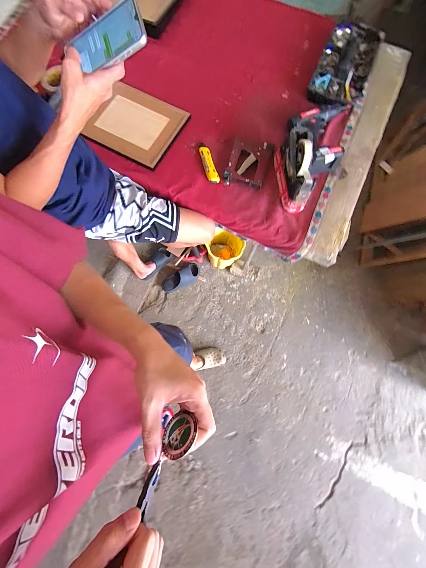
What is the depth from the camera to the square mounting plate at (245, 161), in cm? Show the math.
Edge pixels: (265, 142), (251, 187)
Real size across the line of sight ≈ 14.8 cm
Size in the image = √((265 − 251)² + (187 − 142)²) = 47 px
Focal length ≈ 220 px
Distance = focal length × real size / size in the image = 220 × 14.8 / 47 = 69.3 cm
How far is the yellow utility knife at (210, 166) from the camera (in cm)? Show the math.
Edge pixels: (200, 143), (215, 184)
Real size across the line of sight ≈ 13.3 cm
Size in the image = √((215 − 200)² + (184 − 143)²) = 44 px
Distance = focal length × real size / size in the image = 220 × 13.3 / 44 = 66.5 cm
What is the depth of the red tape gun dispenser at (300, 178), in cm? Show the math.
Edge pixels: (293, 128), (299, 213)
Real size across the line of sight ≈ 24.4 cm
Size in the image = √((299 − 293)² + (213 − 128)²) = 85 px
Distance = focal length × real size / size in the image = 220 × 24.4 / 85 = 63.2 cm
